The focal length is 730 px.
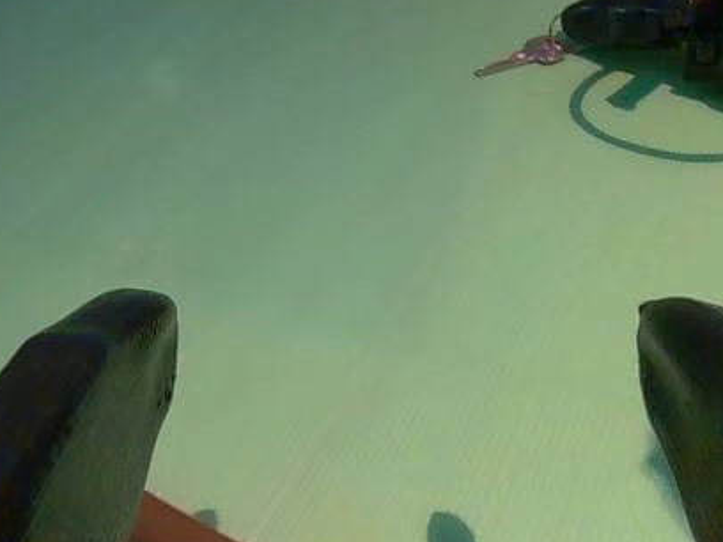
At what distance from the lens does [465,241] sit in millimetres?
307

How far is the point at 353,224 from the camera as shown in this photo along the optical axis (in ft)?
1.05

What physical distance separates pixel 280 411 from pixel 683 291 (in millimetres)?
161

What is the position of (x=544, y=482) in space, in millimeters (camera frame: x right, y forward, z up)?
(59, 235, -69)

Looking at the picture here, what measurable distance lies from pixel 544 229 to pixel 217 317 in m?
0.14

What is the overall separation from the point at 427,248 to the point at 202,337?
0.10 metres

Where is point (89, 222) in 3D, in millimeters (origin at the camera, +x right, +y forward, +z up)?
(-130, 339, 23)

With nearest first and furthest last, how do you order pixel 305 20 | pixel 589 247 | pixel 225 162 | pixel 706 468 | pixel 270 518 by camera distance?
pixel 706 468 → pixel 270 518 → pixel 589 247 → pixel 225 162 → pixel 305 20

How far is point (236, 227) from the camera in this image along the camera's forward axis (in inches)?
12.83

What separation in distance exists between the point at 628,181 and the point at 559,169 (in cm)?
3.1

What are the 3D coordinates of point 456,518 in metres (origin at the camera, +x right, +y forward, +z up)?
(0.030, 0.230, -0.079)

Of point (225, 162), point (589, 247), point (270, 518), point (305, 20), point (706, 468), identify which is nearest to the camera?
point (706, 468)

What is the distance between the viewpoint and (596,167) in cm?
33.2

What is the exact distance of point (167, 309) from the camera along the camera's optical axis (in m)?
0.10

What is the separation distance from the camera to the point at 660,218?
1.006 ft

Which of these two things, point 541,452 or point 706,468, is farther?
point 541,452

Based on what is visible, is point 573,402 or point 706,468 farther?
point 573,402

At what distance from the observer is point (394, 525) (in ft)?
0.76

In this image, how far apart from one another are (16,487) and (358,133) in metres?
0.32

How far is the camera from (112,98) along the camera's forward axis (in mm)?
407

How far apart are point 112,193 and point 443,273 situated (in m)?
0.17

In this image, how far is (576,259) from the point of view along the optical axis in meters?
0.30

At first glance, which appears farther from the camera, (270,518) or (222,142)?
(222,142)
